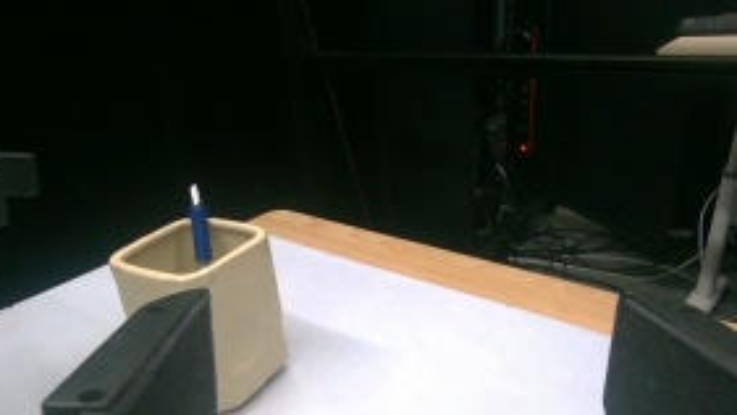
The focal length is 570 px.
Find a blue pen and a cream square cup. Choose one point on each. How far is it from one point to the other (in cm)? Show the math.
Blue pen: at (203, 235), depth ≈ 38.5 cm
Cream square cup: at (253, 355), depth ≈ 37.6 cm
Offset across the image ≈ 8.8 cm
Depth offset = 38.5 − 37.6 = 0.9 cm
Distance = √(offset across the image² + depth offset²) = √(8.8² + 0.9²) = 8.8 cm
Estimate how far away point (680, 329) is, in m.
0.08
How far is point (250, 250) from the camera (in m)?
0.36
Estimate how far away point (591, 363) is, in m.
0.40
